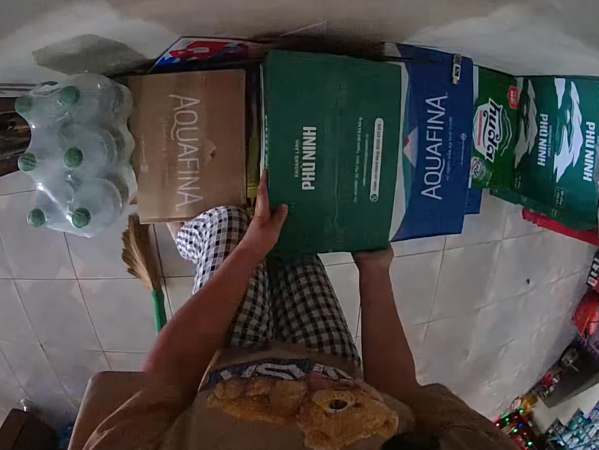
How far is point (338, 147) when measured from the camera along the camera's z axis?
55.2 cm

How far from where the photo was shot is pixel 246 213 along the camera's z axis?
60.9cm

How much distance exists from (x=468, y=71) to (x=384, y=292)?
569mm

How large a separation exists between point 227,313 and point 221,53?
51.5 cm

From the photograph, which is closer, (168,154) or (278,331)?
(278,331)

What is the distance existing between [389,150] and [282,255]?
0.954 feet

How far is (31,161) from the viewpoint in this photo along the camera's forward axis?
1.151 feet

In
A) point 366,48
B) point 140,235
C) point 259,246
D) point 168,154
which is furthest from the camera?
point 140,235

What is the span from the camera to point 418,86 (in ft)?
2.091

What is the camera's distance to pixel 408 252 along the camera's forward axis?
1353 mm

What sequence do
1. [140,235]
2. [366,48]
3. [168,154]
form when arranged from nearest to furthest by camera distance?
[366,48] < [168,154] < [140,235]

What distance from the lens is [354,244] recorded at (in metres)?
0.622

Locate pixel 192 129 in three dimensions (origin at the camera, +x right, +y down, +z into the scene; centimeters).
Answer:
(-24.0, -21.6, 67.0)

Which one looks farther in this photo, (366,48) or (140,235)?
(140,235)

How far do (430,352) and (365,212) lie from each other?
135.7cm

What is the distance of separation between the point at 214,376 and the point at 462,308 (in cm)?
152.9

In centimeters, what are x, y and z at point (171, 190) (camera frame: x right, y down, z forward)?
(-30.4, -8.3, 71.1)

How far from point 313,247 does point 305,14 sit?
1.459 ft

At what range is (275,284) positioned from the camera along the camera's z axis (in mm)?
628

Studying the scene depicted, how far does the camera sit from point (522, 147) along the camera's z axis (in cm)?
78.5

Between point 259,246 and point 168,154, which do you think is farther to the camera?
point 168,154

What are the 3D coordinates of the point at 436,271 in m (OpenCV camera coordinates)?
(0.645, 0.217, 1.378)

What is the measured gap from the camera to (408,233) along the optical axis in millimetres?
758
